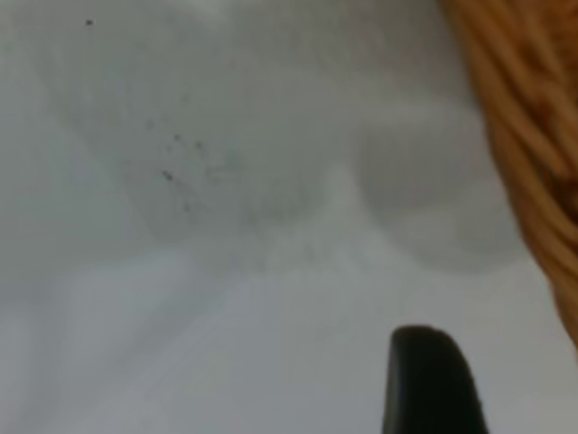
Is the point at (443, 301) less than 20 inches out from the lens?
Yep.
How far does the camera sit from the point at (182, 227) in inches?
10.1 inches.
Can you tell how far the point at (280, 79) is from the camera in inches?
9.9 inches.
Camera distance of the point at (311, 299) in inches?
10.8 inches.
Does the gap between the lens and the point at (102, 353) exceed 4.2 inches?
Yep.
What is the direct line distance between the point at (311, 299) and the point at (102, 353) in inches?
2.3 inches.
